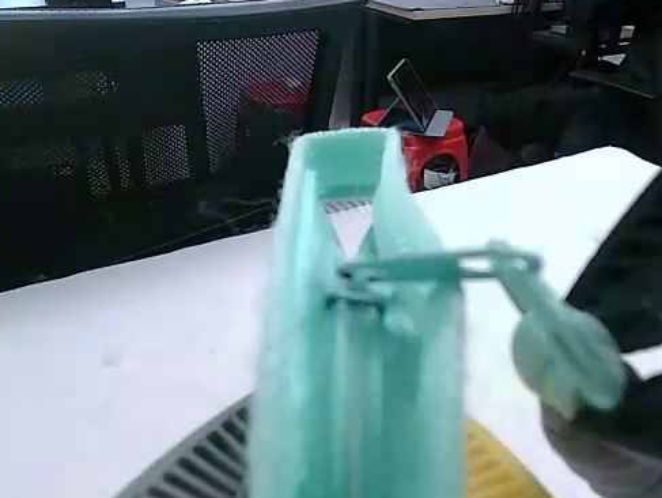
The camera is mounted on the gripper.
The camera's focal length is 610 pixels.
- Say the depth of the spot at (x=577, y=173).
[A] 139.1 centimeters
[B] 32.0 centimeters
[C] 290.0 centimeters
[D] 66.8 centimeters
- D
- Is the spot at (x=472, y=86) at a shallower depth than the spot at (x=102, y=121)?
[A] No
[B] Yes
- A
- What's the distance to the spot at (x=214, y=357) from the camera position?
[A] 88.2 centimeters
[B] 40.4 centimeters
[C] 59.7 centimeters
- B
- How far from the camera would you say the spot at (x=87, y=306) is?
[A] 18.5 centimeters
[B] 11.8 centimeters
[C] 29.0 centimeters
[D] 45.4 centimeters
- D
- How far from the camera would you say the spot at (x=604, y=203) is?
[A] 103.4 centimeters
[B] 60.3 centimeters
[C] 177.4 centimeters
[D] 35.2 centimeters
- B
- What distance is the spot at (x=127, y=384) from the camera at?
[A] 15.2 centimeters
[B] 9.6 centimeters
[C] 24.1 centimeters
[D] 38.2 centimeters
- D
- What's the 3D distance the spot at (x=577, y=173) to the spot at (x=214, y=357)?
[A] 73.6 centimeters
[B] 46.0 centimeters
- B
